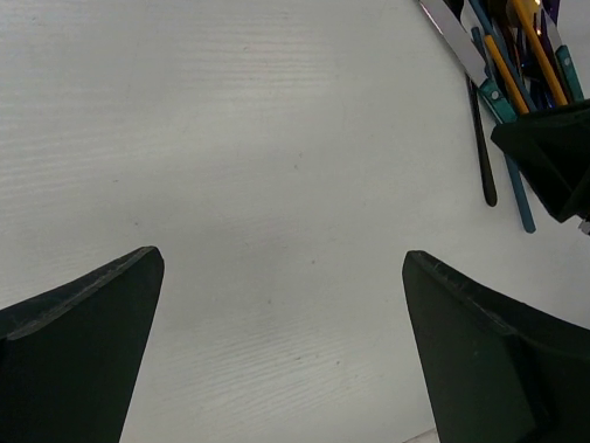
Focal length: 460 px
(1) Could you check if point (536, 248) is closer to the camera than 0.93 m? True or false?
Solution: True
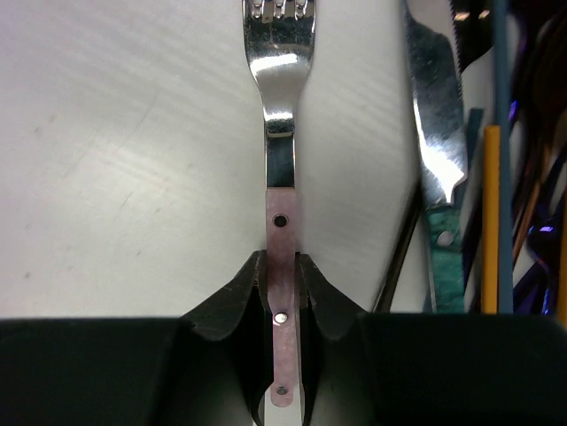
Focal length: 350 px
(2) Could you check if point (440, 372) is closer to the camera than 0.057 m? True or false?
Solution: True
